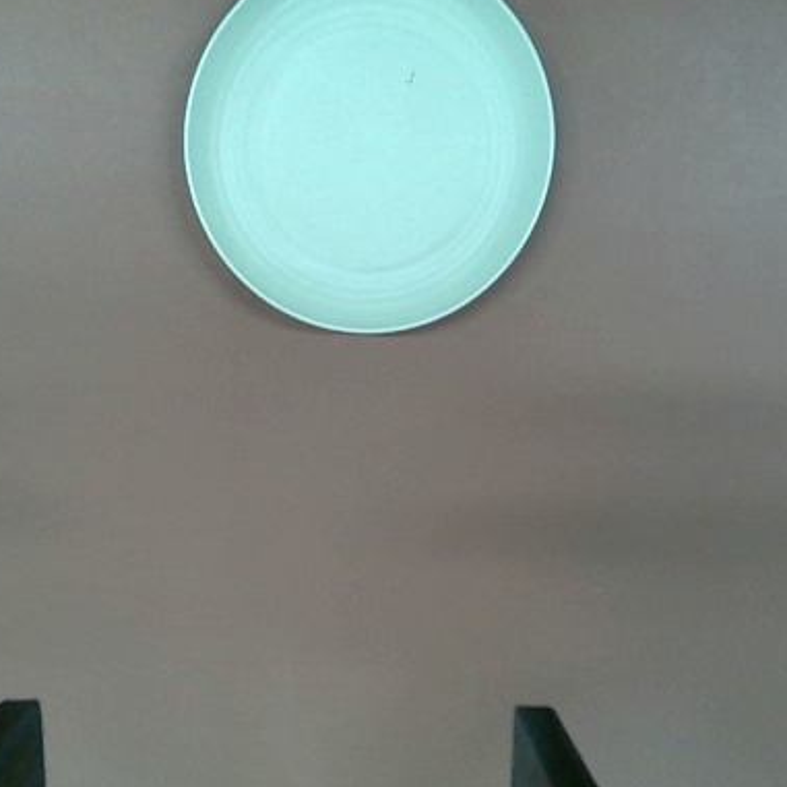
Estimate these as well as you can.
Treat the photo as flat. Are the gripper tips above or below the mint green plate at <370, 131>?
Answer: Below.
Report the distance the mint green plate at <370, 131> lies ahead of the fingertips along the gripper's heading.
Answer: 36.4 centimeters.
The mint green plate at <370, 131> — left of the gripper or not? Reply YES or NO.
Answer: NO.
